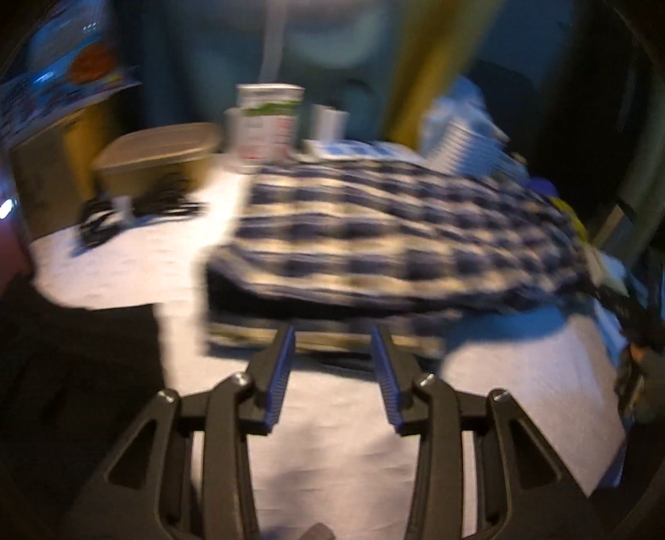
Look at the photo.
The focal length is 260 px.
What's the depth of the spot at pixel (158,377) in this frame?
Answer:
The spot at pixel (158,377) sits about 0.122 m away.
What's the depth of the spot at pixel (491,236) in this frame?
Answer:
The spot at pixel (491,236) sits about 0.243 m away.
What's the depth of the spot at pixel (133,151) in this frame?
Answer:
The spot at pixel (133,151) sits about 0.214 m away.
